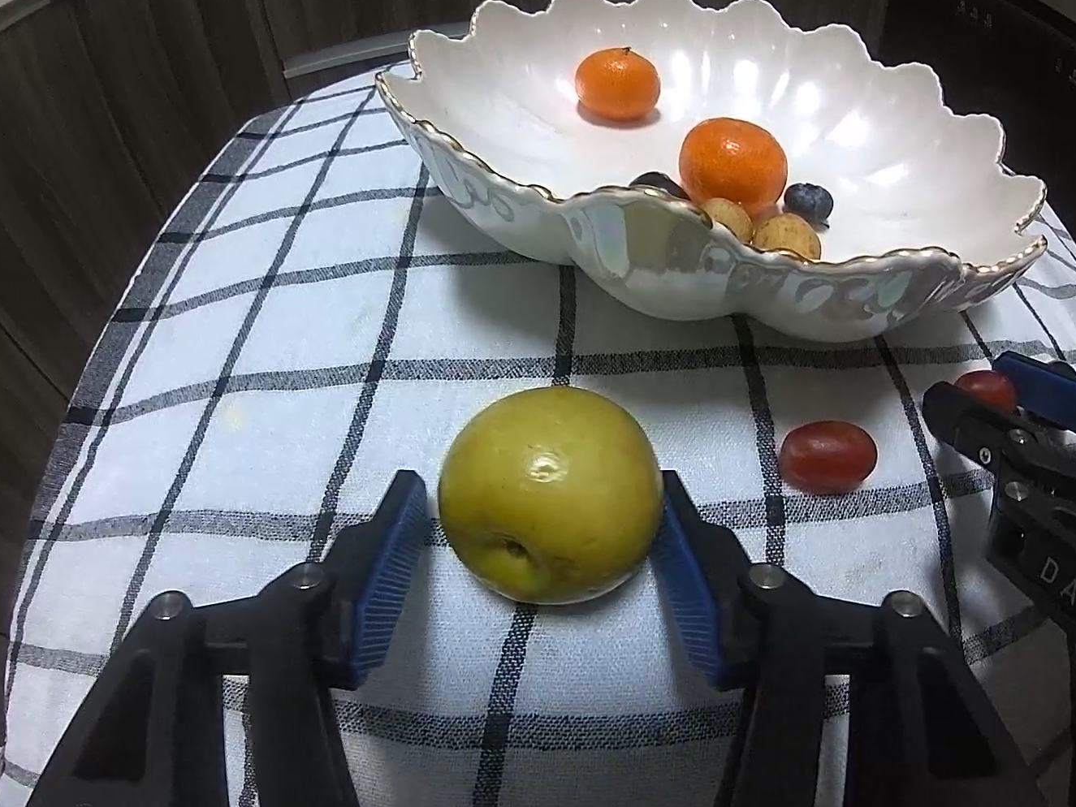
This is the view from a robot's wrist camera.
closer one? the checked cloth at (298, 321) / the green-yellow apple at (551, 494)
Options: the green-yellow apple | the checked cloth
the green-yellow apple

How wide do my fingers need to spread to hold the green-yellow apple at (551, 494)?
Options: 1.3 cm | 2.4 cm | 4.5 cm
4.5 cm

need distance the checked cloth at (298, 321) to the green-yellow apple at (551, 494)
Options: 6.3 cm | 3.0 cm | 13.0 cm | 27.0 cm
13.0 cm

